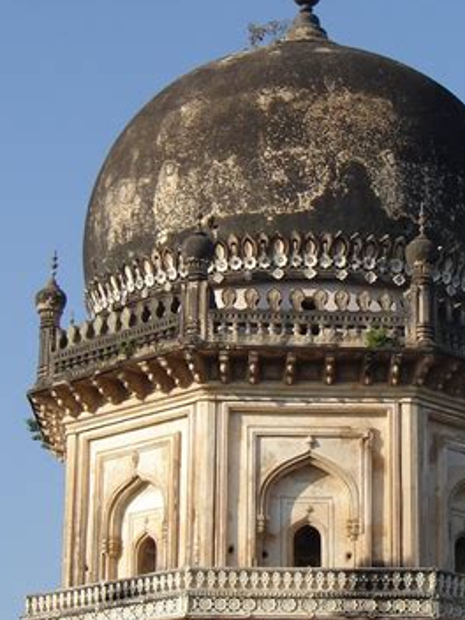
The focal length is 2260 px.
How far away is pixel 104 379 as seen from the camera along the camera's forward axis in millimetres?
31034

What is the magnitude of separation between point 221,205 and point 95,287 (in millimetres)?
2467

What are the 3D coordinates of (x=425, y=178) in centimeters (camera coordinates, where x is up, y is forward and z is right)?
(185, 3176, 272)

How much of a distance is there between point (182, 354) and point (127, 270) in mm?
2576

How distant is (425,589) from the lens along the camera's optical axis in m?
28.7

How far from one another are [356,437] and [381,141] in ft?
14.6

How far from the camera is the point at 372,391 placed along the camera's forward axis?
98.5ft

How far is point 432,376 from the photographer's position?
3019 centimetres

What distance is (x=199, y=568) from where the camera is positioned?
1139 inches

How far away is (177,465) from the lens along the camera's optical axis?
3017cm

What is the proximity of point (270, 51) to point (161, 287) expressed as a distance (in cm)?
418

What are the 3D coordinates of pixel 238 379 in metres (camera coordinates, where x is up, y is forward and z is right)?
(-0.93, 30.05, 0.08)

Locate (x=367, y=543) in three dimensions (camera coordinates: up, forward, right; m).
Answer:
(-3.06, 29.53, 1.77)

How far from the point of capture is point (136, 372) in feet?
101

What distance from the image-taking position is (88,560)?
3120 cm

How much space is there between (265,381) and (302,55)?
5.35 metres

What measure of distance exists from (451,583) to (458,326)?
3.68 m

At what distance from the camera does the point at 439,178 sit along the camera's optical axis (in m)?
31.9
